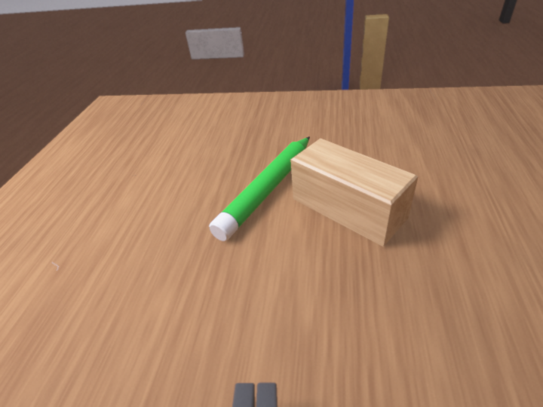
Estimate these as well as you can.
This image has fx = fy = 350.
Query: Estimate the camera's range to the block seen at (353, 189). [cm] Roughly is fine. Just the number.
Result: 20
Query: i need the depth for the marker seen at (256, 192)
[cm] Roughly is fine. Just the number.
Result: 24
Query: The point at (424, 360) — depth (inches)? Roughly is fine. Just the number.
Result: 6
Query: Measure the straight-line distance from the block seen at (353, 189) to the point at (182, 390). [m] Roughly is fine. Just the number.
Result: 0.13
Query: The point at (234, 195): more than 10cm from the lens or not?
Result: yes
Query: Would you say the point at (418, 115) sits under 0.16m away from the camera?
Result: no
